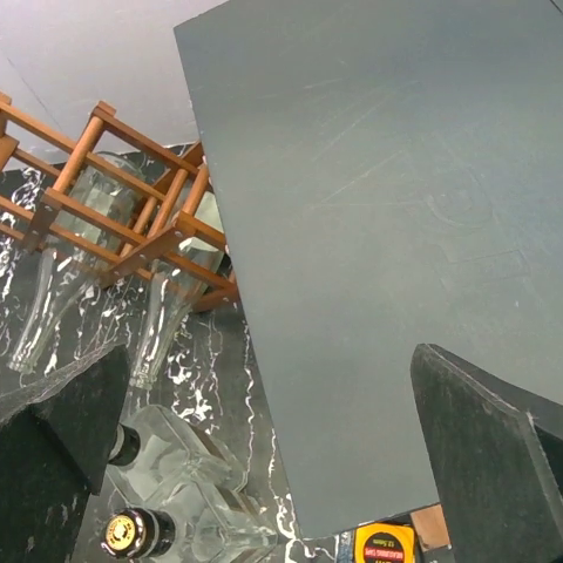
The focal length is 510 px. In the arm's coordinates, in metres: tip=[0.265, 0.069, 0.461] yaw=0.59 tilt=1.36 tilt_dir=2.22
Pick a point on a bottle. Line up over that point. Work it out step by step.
Bottle: at (203, 527)
Spot straight below the gripper: (332, 443)
Gap right in the picture ≈ -0.130 m
Gap up in the picture ≈ -0.034 m
Picture right, in the arm's axes = (cos(yaw), sin(yaw)) = (cos(0.59), sin(0.59)) = (0.831, 0.556)
Picture up, in the arm's axes = (-sin(yaw), cos(yaw)) = (-0.556, 0.831)
Move = gap right * picture right + gap up * picture up = -0.130 * (0.831, 0.556) + (-0.034) * (-0.556, 0.831) = (-0.089, -0.101) m
New position = tip + move = (0.265, 0.069) + (-0.089, -0.101) = (0.176, -0.032) m
Length of the move = sqrt((-0.089)^2 + (-0.101)^2) = 0.135 m
Lined up before moving (within 0.02 m)? 0.135 >= 0.02, so no
